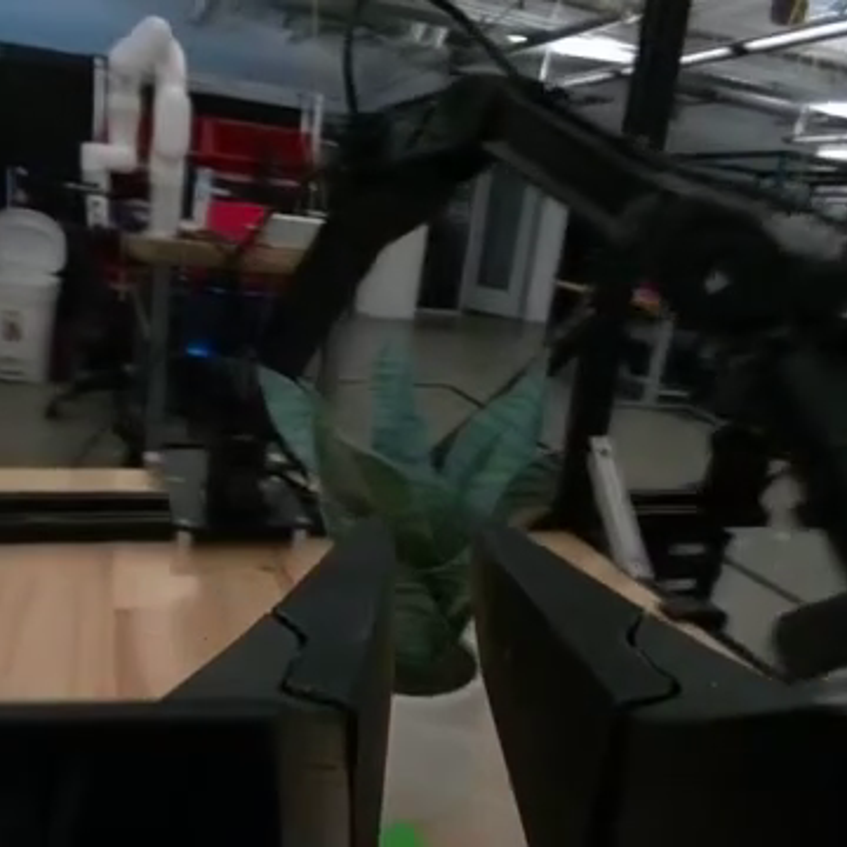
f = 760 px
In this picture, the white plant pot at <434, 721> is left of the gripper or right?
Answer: Right
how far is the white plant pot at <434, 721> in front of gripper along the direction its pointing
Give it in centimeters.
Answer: 23.0 cm
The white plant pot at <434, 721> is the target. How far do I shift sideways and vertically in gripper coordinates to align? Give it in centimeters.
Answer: Right: 2.7 cm; down: 22.8 cm
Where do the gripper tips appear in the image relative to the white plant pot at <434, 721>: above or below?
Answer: Above
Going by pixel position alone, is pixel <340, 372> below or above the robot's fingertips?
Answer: Above
